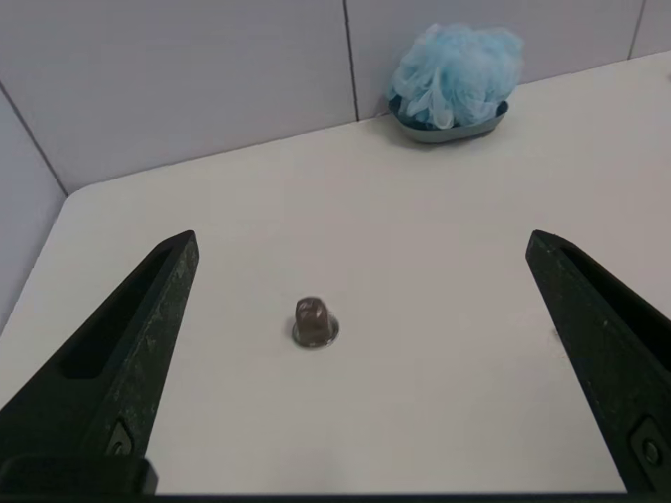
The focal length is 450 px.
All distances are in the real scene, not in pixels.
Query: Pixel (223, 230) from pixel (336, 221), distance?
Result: 11.9 centimeters
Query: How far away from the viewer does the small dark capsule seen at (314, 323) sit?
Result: 32.0 centimeters
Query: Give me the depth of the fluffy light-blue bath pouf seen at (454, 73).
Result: 48.2 centimeters
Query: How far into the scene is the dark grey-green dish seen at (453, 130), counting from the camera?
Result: 51.9 centimeters
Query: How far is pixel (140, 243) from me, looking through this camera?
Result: 46.9 centimeters
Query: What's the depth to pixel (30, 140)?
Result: 53.8 centimeters
